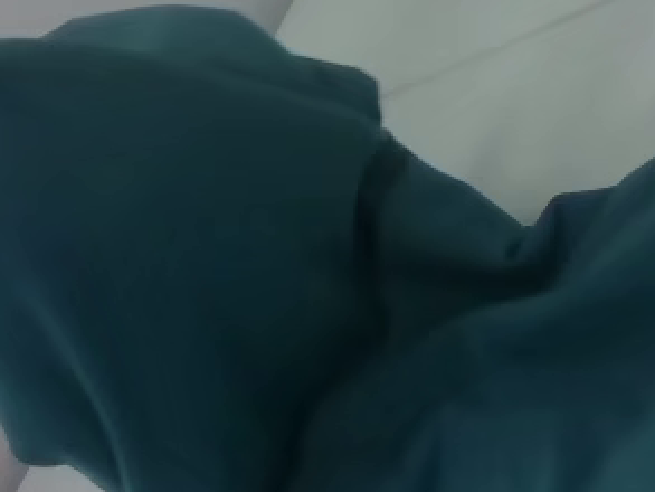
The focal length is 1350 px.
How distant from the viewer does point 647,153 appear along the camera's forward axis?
0.517 metres

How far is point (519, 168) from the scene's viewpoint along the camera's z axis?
601 mm

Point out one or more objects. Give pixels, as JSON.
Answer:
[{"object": "shirt", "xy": [537, 392]}]

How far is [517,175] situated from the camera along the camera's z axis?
598mm

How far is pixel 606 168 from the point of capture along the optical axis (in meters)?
0.536

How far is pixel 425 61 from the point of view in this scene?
77.5 centimetres
